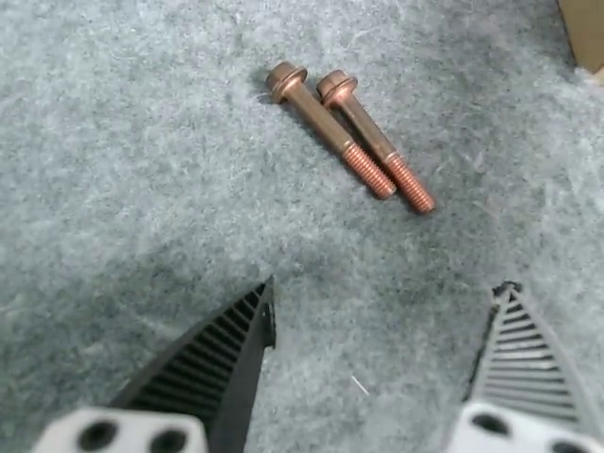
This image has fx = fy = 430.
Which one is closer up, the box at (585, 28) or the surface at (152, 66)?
the surface at (152, 66)
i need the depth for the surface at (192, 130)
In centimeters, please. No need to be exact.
19 centimeters
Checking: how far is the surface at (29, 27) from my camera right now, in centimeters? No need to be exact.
19 centimeters
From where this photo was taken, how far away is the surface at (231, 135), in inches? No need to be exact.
7 inches
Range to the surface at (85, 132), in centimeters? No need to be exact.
18 centimeters
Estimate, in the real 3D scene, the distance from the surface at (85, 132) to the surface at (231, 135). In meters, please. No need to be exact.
0.06 meters
